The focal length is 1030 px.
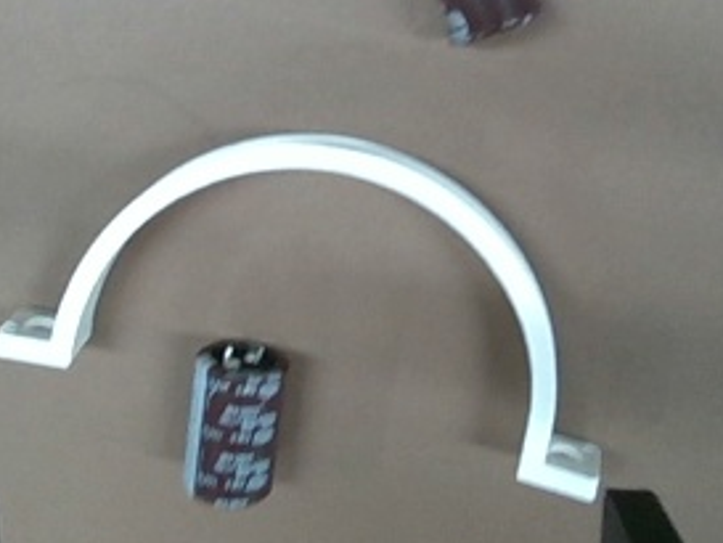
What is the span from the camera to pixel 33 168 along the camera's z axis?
1.115ft

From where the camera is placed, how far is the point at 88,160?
33.8cm

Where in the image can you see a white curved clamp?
(305, 160)

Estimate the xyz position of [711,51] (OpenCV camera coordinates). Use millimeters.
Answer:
(109, -68, 313)

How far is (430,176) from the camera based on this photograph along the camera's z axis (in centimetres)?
31.7

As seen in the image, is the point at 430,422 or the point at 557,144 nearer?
the point at 557,144

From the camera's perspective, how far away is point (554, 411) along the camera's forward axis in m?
0.326

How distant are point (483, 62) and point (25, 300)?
0.175 metres

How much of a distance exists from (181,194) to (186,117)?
0.030 meters

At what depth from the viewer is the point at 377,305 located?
1.134 ft

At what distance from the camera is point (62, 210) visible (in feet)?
1.127

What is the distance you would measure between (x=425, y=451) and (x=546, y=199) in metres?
0.097

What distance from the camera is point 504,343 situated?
1.136 ft

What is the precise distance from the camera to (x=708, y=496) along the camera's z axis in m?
0.357

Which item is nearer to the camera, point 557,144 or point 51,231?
point 557,144

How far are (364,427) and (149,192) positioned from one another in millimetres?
110

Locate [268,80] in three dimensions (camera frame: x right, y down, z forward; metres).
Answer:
(-0.030, -0.061, 0.326)

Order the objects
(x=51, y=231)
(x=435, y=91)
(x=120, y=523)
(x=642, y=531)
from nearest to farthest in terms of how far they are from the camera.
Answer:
(x=642, y=531), (x=435, y=91), (x=51, y=231), (x=120, y=523)
